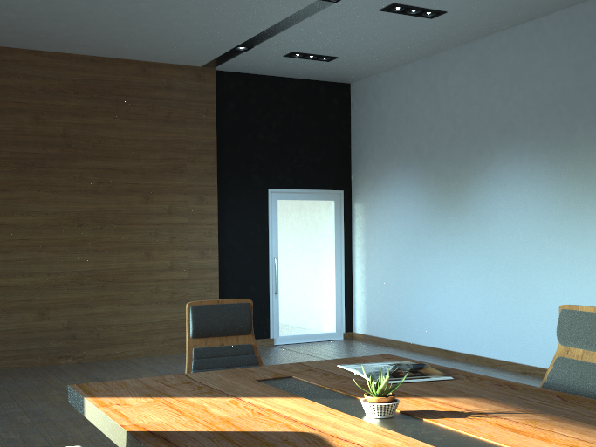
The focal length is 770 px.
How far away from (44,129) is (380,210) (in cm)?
445

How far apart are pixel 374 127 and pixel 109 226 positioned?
3.85 metres

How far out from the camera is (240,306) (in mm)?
4415

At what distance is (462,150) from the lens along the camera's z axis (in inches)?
359

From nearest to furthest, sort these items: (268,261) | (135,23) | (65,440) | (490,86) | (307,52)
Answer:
1. (65,440)
2. (135,23)
3. (490,86)
4. (307,52)
5. (268,261)

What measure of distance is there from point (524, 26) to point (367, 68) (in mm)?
2576

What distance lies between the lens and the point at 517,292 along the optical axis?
8.28 meters

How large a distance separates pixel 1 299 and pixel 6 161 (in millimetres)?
1603

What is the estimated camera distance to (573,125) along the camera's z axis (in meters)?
7.62

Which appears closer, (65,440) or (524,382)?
(65,440)

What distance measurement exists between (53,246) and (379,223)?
14.0 ft

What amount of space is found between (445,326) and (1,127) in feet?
18.8

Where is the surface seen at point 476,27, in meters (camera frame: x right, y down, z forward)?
(1.92, -2.10, 8.41)

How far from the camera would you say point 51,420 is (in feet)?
20.7

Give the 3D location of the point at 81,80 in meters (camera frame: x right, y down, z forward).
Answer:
(-2.60, -1.71, 9.44)

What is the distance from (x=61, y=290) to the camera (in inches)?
364

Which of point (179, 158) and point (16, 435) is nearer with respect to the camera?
point (16, 435)

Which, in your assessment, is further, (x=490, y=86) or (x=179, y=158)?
(x=179, y=158)

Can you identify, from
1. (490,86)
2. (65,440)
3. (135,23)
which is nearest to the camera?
(65,440)

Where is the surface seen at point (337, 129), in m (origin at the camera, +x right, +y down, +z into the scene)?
(0.57, -1.35, 11.21)

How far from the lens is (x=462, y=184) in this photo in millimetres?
9106

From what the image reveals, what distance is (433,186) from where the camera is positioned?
31.5 ft

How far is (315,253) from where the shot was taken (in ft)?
36.2
